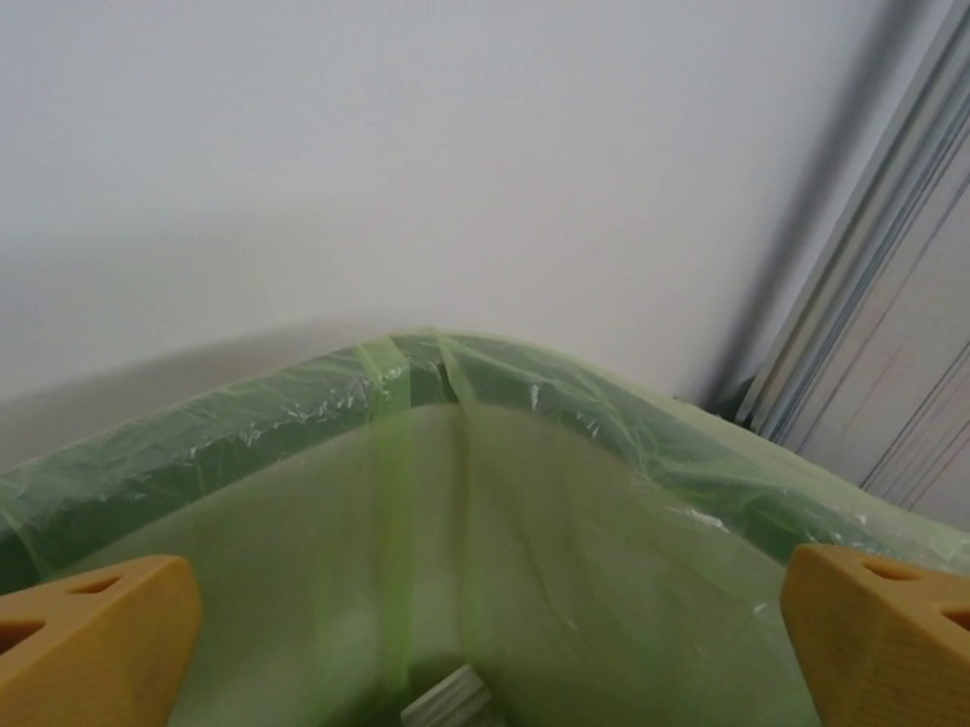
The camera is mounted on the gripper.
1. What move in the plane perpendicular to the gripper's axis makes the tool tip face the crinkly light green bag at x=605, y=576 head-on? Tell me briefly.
Translate 43 millimetres to the right and 86 millimetres down.
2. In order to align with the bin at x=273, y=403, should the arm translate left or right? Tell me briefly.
Left, that's it.
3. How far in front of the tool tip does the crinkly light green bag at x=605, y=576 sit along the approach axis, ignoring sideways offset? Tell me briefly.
Around 83 millimetres to go.
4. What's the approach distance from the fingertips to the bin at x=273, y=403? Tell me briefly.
About 72 millimetres, forward only.
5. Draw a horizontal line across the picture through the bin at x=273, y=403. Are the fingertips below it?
Yes.
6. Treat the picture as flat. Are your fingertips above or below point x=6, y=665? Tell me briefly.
The fingertips appear above point x=6, y=665 in the picture.
